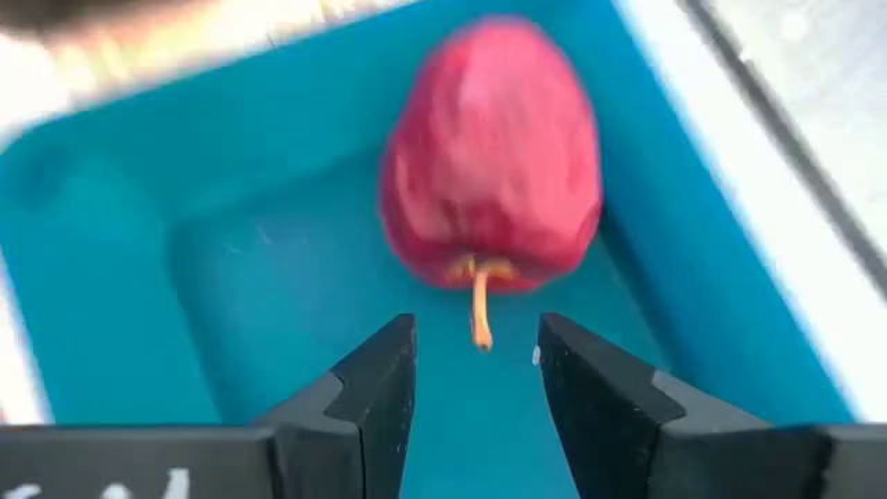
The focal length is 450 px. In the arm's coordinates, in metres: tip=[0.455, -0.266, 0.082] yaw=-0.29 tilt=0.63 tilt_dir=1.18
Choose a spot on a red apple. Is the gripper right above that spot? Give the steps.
Red apple: pixel (494, 153)
Going straight down, the gripper lands at: (450, 349)
Gap right in the image ≈ 0.006 m
Gap up in the image ≈ 0.053 m
Image right, in the arm's axes = (cos(yaw), sin(yaw)) = (cos(-0.29), sin(-0.29)) = (0.958, -0.286)
Image up, in the arm's axes = (-sin(yaw), cos(yaw)) = (0.286, 0.958)
Move = gap right × image right + gap up × image up = 0.006 × (0.958, -0.286) + 0.053 × (0.286, 0.958) = (0.021, 0.049) m
New position = tip + move = (0.455, -0.266) + (0.021, 0.049) = (0.476, -0.217) m
Distance to move = √(0.021² + 0.049²) = 0.053 m
Lined up (within 0.02 m)? 0.053 ≥ 0.02, so no
